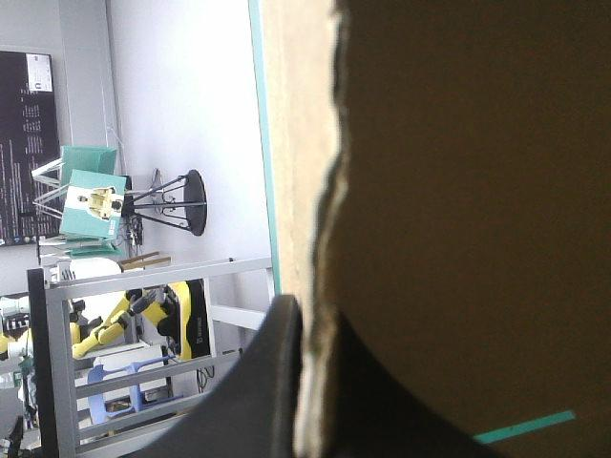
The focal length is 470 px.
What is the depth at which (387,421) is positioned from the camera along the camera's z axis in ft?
0.216

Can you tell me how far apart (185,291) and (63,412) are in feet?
6.135

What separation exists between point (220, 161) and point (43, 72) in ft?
7.598

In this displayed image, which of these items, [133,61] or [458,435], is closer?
[458,435]

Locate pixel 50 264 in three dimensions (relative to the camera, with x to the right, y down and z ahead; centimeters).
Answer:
(-167.2, 39.5, 317.2)

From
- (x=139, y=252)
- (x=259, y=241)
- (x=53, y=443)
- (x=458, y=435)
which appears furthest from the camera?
(x=139, y=252)

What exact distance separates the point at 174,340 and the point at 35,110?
235.7 centimetres

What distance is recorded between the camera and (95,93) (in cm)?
438.0

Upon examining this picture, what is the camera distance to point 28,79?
13.359 ft

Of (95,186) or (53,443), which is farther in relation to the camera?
(95,186)

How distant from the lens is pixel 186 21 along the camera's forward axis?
10.480ft

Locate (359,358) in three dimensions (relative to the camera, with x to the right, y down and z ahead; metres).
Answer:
(0.010, 0.028, 0.085)

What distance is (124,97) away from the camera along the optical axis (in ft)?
14.870

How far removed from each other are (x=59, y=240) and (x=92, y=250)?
0.682ft

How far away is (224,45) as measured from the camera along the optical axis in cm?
274.2

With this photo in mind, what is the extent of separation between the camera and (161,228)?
3803 mm

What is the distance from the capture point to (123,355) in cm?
357.5
